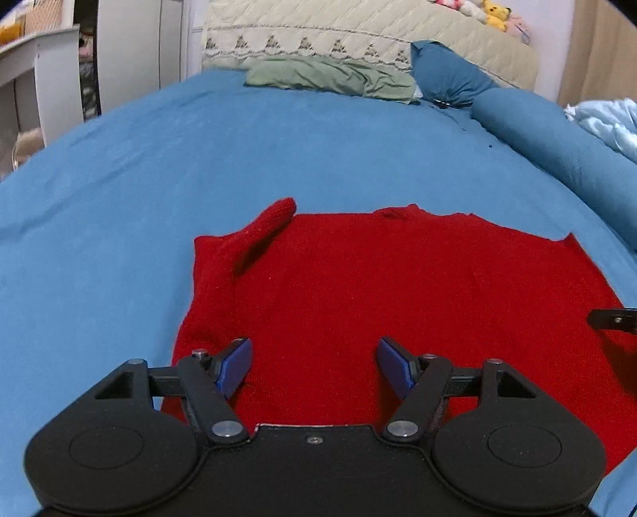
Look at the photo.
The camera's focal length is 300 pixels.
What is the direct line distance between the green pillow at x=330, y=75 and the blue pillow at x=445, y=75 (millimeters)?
574

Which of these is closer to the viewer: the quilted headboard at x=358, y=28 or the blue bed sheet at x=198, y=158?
blue bed sheet

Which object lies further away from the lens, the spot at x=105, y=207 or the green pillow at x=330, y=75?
green pillow at x=330, y=75

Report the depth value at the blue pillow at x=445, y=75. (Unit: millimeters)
995

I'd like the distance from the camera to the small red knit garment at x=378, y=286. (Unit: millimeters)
195

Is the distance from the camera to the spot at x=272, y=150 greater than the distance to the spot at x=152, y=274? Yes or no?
Yes

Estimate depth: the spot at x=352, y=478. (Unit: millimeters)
46

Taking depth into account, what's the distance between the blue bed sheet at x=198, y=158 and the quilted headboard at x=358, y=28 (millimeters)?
1227

